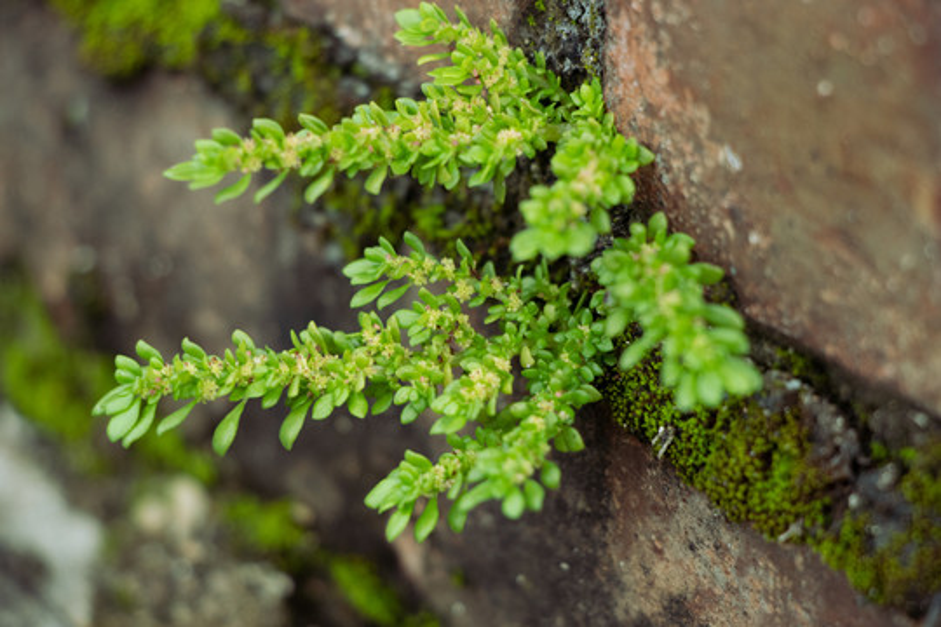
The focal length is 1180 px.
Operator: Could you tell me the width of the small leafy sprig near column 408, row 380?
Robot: Roughly 0.036 metres.
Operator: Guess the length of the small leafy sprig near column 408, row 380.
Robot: Roughly 0.060 metres.
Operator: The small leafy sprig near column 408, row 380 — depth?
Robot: Roughly 0.141 metres.
